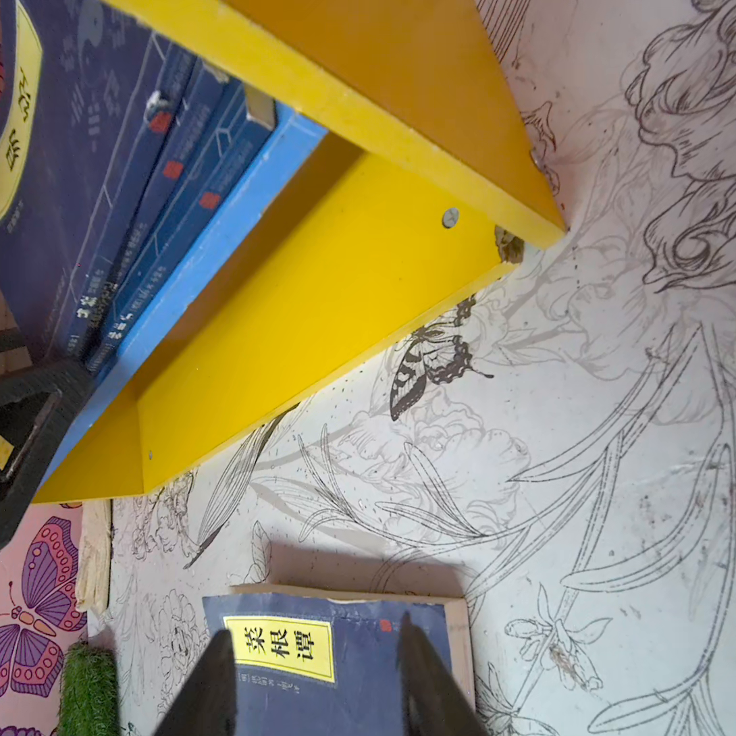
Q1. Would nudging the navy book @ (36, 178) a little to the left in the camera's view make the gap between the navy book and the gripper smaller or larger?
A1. larger

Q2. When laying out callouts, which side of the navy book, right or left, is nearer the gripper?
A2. right

